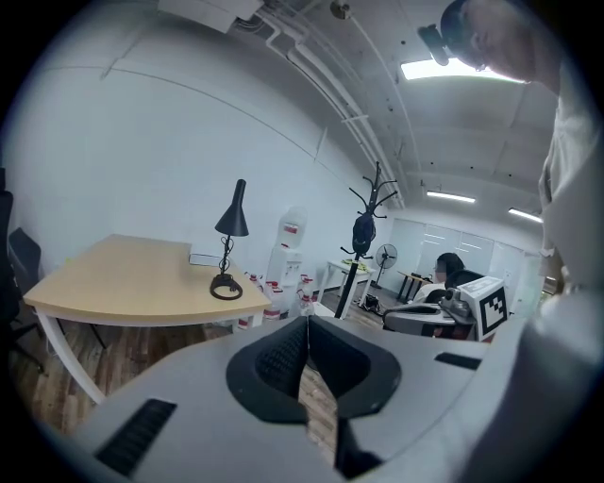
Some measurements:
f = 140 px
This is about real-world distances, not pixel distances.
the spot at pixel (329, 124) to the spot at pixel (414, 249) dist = 4.33 m
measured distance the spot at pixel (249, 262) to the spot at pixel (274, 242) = 0.39 m
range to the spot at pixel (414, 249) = 3.91 m
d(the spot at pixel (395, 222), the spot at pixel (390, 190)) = 1.69 m
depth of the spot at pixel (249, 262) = 1.58 m
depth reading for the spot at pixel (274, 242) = 1.75 m
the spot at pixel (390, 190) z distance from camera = 3.22 m
